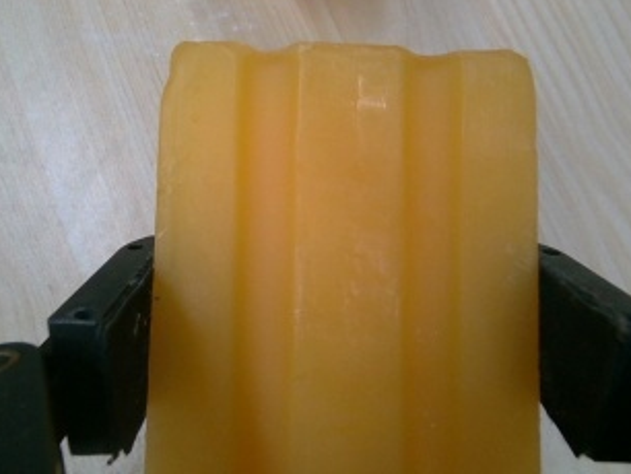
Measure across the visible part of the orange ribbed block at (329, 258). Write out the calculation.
Physical size ≈ 6.8 cm
Edges: (155, 258), (537, 258)
Apparent size = 537 − 155 = 382 px
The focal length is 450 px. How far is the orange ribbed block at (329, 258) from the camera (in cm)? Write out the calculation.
Distance from the camera = focal length × physical size / apparent size = 450 × 6.8 / 382 = 8.0 cm
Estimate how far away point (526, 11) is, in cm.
17.7
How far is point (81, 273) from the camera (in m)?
0.161
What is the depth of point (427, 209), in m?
0.078
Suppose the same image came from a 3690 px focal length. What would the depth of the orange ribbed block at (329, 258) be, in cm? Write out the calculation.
Distance from the camera = focal length × physical size / apparent size = 3690 × 6.8 / 382 = 65.7 cm
